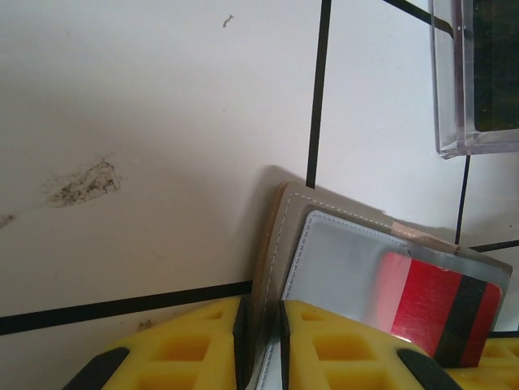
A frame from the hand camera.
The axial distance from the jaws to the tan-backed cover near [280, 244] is 1 centimeter.
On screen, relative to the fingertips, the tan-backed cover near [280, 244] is higher.
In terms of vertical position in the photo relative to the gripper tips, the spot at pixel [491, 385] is further down.
